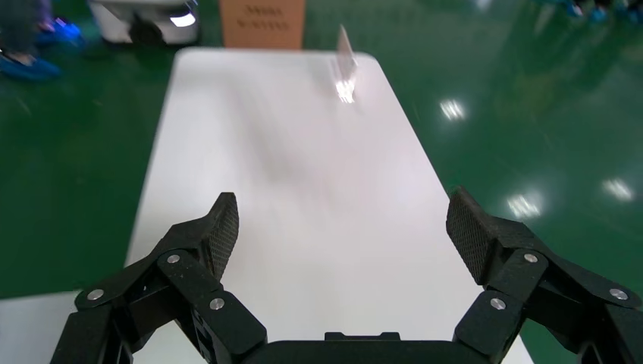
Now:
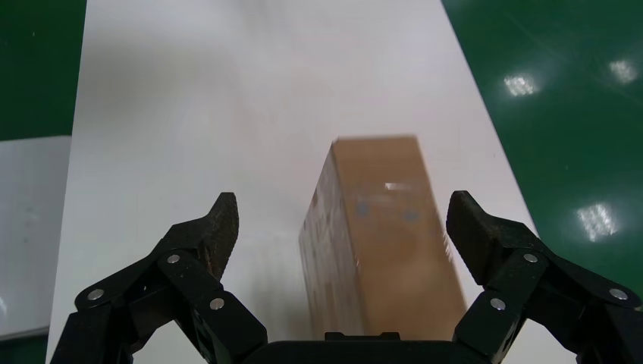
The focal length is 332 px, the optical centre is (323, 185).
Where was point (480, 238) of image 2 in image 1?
on the gripper
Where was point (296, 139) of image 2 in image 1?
[317, 330]
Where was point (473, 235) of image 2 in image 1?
on the gripper
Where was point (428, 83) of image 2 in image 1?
[436, 268]
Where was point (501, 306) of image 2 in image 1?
on the gripper
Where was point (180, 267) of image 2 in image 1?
on the gripper
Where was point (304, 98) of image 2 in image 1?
[324, 286]
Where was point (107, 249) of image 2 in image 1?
out of view
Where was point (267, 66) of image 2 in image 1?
[291, 254]
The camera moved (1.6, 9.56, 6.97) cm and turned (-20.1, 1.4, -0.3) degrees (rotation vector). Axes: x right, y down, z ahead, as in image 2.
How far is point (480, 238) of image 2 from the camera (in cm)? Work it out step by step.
Same point in image 1: it moves with the camera, so can't triangulate
Estimated depth ≈ 12.1 cm
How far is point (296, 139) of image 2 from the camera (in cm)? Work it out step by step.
Same point in image 1: (317, 330)
Lens distortion: small
Corrected for the turn = (317, 330) rotated by (20.1, -1.4, 0.3) degrees = (309, 205)
Parallax in y = 205 - 139 = 66 px
Pixels from centre = 205 - 185 = 20 px
Depth = (focal length × move down - pixels from centre × move ahead) / parallax = (332 × 9.56 - 20 × 6.97) / 66 = (3173.92 - 139.4) / 66 = 3034.52 / 66 = 46.0 cm
